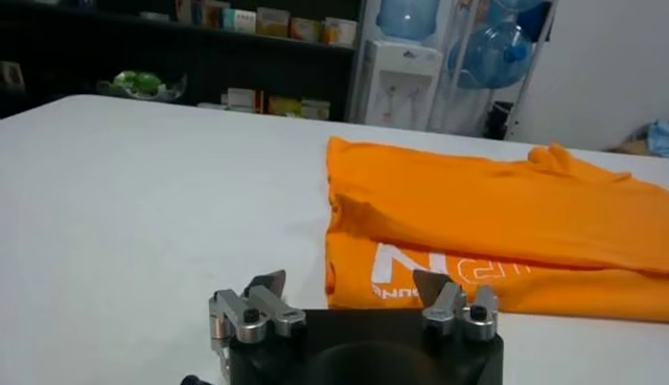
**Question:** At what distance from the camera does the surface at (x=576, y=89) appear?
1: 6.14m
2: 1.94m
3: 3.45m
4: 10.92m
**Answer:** 2

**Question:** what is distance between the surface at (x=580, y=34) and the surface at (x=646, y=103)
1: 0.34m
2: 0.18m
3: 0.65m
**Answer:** 3

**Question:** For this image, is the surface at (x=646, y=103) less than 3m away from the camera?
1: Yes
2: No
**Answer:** 1

